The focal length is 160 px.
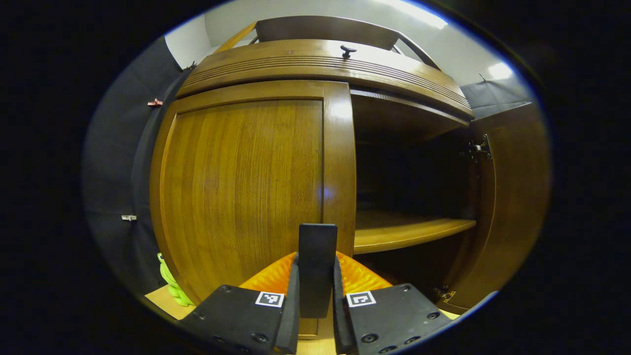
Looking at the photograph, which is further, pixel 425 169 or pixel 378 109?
pixel 425 169

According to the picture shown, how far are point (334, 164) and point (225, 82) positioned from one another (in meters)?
0.201

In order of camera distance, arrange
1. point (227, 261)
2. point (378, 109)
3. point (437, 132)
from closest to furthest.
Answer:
point (227, 261) → point (378, 109) → point (437, 132)

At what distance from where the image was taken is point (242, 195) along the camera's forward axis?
150 millimetres

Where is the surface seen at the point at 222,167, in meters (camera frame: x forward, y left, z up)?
(0.151, 0.101, 0.015)

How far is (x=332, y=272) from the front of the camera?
4.27 inches

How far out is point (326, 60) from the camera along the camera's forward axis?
0.549ft

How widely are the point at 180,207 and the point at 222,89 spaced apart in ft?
0.601

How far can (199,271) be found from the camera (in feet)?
0.449

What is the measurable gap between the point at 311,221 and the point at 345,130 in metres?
0.114

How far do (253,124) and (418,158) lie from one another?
440mm

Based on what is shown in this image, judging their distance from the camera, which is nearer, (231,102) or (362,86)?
(231,102)

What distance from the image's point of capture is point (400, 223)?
247 millimetres

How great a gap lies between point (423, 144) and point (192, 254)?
567mm

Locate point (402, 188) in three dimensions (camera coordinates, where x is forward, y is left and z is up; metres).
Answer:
(0.462, -0.288, -0.032)

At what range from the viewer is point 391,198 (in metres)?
0.481

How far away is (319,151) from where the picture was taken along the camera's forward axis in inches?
6.23

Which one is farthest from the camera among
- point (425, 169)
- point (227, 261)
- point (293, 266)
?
point (425, 169)

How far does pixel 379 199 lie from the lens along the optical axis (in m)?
0.489

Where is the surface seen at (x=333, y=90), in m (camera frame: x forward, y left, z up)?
(0.161, -0.023, 0.122)

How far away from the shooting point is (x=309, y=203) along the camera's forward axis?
154 millimetres

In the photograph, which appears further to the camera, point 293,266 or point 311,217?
point 311,217

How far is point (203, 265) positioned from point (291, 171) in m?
0.183
